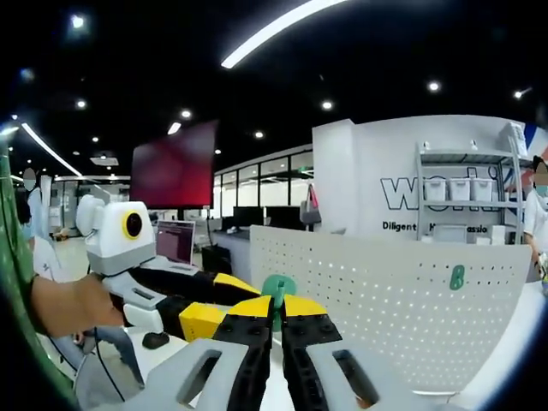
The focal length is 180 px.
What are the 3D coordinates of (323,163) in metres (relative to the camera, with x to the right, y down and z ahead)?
(0.733, -0.772, 2.717)

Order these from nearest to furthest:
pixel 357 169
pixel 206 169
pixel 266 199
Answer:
pixel 206 169, pixel 357 169, pixel 266 199

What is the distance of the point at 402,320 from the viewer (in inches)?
9.05

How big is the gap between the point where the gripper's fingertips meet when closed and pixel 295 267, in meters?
0.299

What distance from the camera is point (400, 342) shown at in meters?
0.221

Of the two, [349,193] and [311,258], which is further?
[349,193]

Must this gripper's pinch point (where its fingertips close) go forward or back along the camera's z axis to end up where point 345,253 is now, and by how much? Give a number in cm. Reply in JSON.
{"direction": "forward", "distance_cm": 19.8}

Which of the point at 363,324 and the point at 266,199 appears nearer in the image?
the point at 363,324

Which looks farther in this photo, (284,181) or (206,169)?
(284,181)

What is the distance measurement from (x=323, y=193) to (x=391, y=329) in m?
2.597

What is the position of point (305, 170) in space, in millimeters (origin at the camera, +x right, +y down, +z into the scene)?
(618, -894, 3821)

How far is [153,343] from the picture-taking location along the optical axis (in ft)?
1.117

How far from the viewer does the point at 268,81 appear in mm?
2295

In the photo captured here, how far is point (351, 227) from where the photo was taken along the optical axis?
2.420 meters

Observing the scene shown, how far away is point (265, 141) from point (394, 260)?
15.481 feet

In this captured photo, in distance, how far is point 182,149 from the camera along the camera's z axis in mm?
659

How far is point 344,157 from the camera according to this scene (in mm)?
2463

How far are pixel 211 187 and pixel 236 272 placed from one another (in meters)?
2.101

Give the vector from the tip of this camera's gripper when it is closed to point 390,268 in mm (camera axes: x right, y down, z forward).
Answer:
(188, 43, 132)

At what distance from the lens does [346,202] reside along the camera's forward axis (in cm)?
246.9

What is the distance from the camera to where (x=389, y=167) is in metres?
2.213

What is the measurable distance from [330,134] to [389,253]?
2763 mm

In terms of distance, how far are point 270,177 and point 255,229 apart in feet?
13.733

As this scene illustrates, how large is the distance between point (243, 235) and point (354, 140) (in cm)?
219.6

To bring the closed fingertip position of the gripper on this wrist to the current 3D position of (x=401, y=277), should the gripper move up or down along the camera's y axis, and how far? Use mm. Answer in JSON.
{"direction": "down", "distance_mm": 58}

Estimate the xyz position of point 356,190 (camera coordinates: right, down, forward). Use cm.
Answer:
(115.2, -31.2, 242.2)

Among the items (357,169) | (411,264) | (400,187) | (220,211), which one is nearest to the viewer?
(411,264)
